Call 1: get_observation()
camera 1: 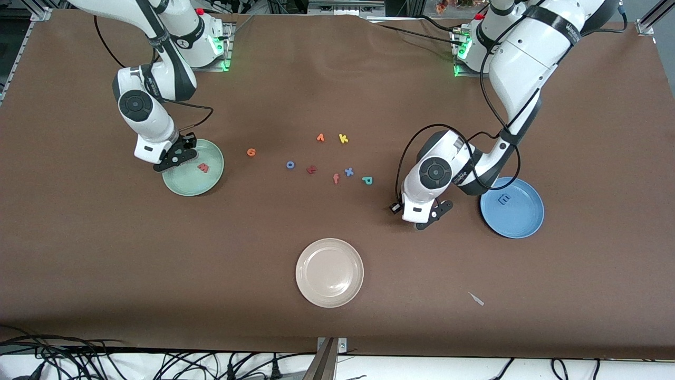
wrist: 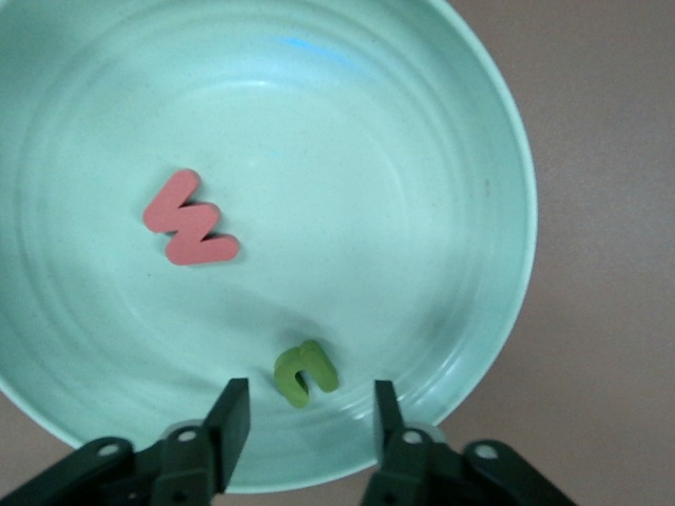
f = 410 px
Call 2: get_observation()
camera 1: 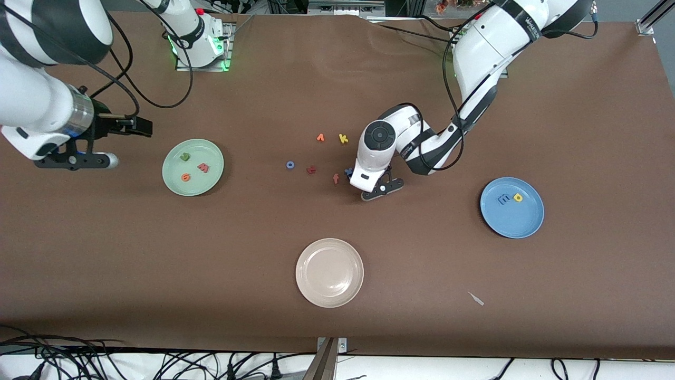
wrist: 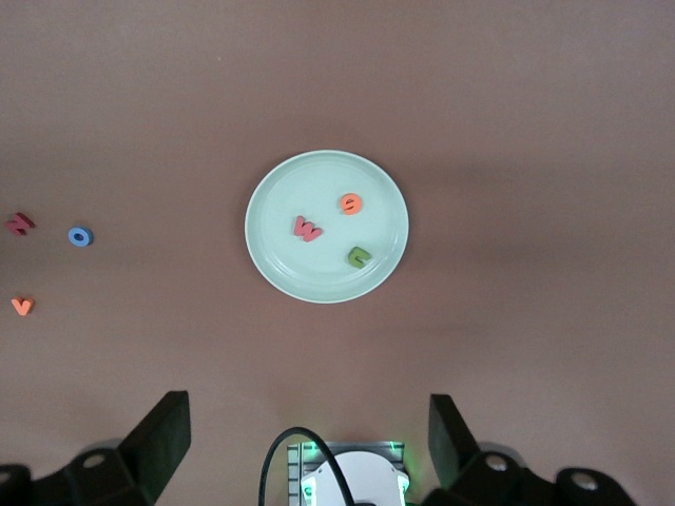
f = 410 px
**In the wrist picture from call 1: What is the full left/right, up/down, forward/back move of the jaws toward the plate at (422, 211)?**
right by 4.3 cm, up by 7.7 cm and forward by 0.3 cm

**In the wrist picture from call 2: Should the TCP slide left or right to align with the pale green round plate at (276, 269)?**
left

